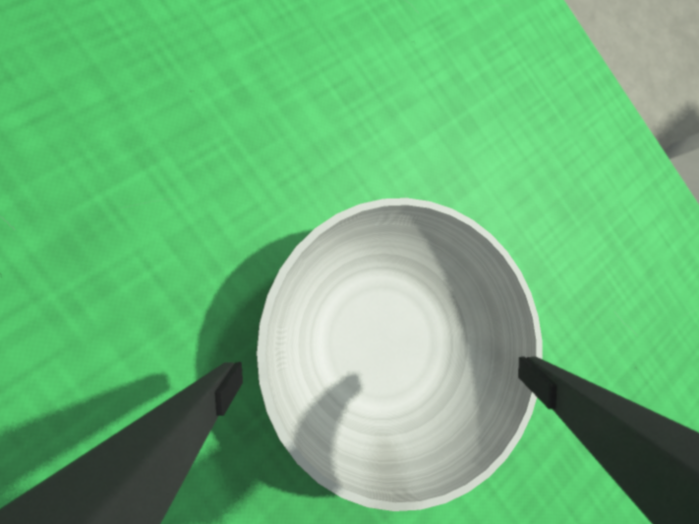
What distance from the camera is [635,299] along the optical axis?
9.89 inches

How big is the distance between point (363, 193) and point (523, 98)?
0.401 feet

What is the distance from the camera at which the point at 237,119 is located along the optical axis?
202mm

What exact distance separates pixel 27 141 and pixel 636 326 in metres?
0.33

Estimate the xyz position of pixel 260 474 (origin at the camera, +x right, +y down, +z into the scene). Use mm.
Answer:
(-40, 94, 183)

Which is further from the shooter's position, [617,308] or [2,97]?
[617,308]

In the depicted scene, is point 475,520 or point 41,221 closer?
point 41,221

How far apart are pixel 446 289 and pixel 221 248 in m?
0.11

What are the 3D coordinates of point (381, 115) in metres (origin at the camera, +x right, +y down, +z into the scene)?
(0.018, -0.079, 0.222)

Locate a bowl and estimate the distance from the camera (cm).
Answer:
[398, 354], 20.3 cm

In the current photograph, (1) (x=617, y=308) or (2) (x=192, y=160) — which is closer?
(2) (x=192, y=160)

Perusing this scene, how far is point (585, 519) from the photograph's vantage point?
22.2cm

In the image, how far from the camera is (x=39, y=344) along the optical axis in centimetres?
16.8

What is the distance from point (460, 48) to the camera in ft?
0.79

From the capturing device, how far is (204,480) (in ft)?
0.58

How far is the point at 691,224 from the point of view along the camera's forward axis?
272mm

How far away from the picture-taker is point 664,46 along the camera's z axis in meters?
1.49

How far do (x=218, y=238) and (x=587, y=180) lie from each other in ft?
0.72
